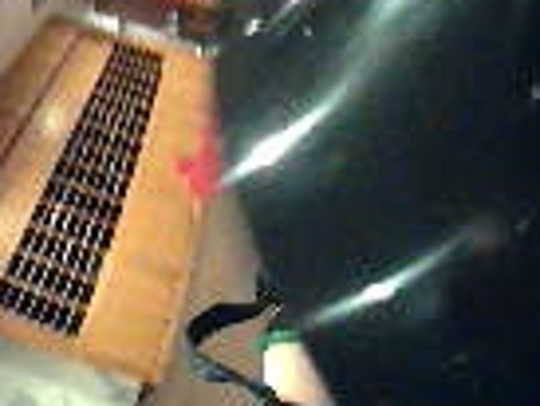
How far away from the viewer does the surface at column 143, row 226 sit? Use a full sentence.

Seen from the camera, the surface at column 143, row 226 lies at a depth of 2.69 meters.

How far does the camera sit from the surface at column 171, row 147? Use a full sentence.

The surface at column 171, row 147 is at a depth of 3.08 meters.

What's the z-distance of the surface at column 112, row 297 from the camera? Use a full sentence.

Judging by eye, the surface at column 112, row 297 is 2.37 meters from the camera.

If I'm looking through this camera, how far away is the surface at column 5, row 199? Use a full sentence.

The distance from the camera to the surface at column 5, row 199 is 2.03 meters.

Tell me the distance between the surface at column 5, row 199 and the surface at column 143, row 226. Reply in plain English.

Straight-line distance, the surface at column 5, row 199 to the surface at column 143, row 226: 1.34 meters.

